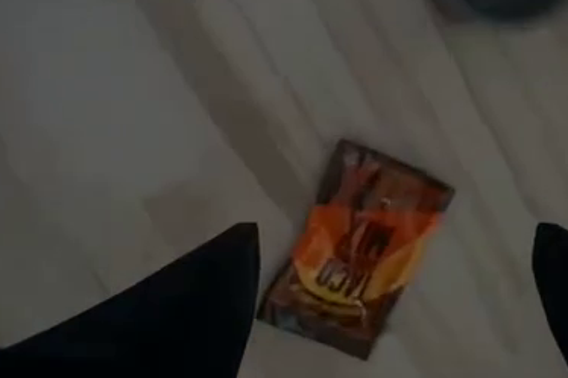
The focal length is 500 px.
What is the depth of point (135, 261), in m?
0.303
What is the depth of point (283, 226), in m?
0.304
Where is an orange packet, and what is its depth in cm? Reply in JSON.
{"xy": [357, 251], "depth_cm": 29.6}
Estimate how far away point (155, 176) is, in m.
0.296
